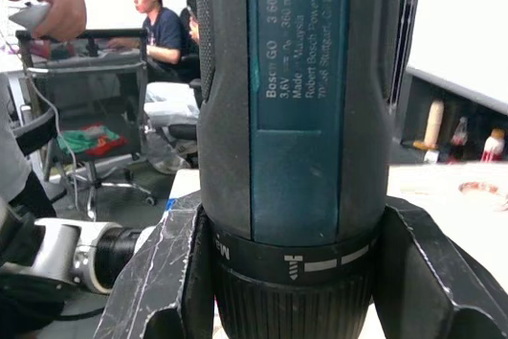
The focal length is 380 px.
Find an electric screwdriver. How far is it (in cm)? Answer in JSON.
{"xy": [298, 5], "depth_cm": 5.7}
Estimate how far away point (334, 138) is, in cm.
6.2
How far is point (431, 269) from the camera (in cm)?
6.1
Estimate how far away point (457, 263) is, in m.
0.062
